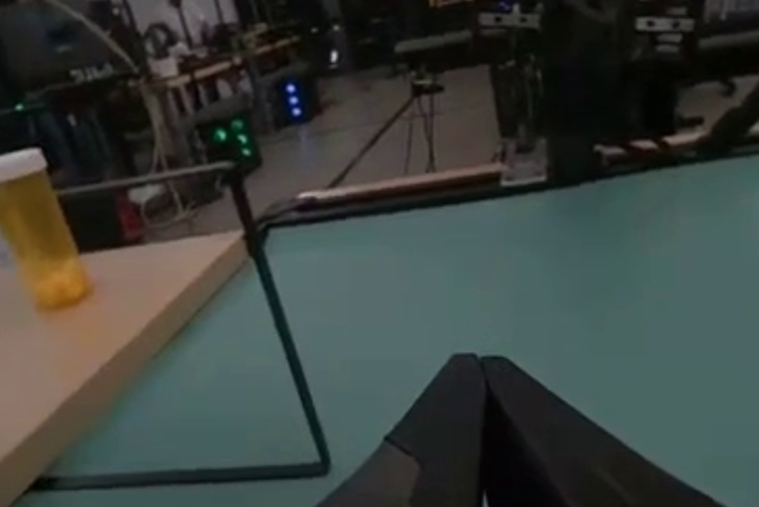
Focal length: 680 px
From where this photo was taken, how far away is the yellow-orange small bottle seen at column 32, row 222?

26.5 centimetres.

